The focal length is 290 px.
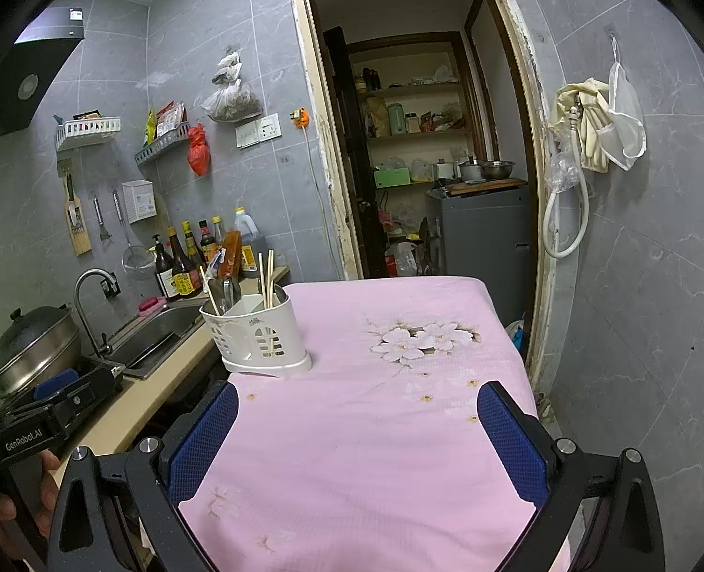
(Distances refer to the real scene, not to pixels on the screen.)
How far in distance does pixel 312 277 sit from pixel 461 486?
0.899m

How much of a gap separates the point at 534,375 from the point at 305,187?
120.2cm

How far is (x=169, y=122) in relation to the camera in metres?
0.791

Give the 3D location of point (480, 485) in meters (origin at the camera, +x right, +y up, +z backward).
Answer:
(0.128, -0.196, -0.213)

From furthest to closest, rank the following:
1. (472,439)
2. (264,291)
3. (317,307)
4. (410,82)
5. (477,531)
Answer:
(410,82) → (317,307) → (264,291) → (472,439) → (477,531)

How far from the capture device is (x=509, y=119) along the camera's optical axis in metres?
1.243

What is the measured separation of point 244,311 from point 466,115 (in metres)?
2.118

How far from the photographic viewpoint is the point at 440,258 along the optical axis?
4.734ft

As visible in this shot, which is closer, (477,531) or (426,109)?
(477,531)

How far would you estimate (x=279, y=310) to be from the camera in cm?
41.7

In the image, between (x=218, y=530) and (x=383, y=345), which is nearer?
(x=218, y=530)

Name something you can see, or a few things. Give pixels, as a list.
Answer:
- steel pot (36, 346)

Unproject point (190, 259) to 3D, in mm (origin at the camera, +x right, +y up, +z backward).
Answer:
(-617, 109, -972)

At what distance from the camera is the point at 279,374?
17.92 inches

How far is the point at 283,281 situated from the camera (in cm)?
107.2

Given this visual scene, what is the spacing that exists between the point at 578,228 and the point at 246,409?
1071 millimetres

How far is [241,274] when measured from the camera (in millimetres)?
996

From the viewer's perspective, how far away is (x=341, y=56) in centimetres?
136.2
